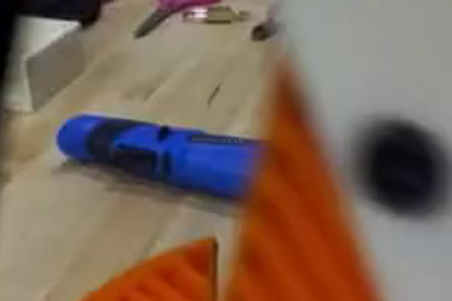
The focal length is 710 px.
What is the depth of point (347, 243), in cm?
9.2
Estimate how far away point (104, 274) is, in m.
0.456
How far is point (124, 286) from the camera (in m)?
0.145
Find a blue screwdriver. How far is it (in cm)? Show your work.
Location: (167, 157)
Edge pixels: (152, 181), (161, 125)
Size in the image = √((161 - 152)² + (181 - 125)²) = 57 px
Physical size ≈ 4.3 cm
Depth = focal length × physical size / size in the image = 710 × 4.3 / 57 = 53.6 cm
